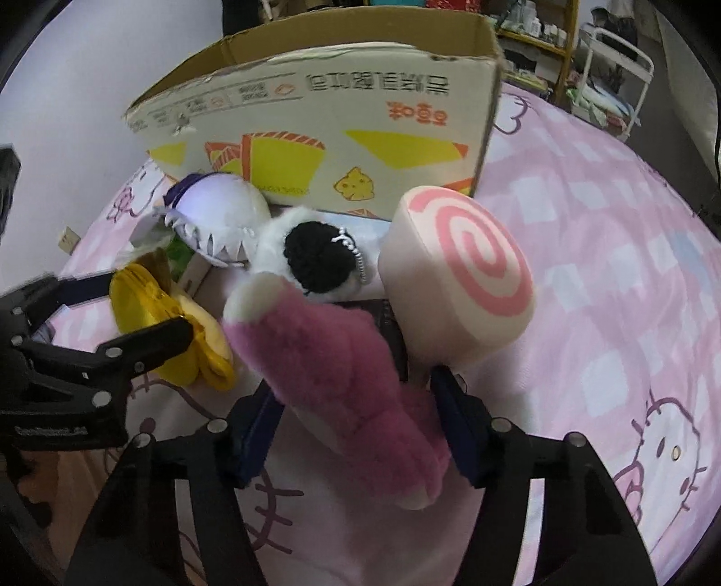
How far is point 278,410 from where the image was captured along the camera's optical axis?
0.310 feet

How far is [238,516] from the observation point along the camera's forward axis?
0.147 feet

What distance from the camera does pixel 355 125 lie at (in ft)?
0.343

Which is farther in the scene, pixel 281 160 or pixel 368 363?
pixel 281 160

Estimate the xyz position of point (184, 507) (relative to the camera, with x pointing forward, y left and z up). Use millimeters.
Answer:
(114, 112, -134)

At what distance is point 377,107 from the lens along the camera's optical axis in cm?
9.3

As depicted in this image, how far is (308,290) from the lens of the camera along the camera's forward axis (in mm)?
135

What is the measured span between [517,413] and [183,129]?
0.828 feet

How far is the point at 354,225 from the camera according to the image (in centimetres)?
17.5

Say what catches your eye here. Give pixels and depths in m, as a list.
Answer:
- foam-like pink-swirl roll cushion (460, 280): 0.090 m
- fluffy white-and-black plush (307, 257): 0.128 m

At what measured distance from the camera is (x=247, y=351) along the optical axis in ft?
0.250

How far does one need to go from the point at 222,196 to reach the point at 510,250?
0.139 m

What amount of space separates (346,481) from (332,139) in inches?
6.71

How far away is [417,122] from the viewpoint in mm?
95

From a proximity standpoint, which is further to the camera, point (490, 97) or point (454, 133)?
point (454, 133)

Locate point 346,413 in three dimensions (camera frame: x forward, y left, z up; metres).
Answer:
(0.087, 0.004, -0.038)

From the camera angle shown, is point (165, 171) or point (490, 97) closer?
point (490, 97)

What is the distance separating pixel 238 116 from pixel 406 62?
8.9cm
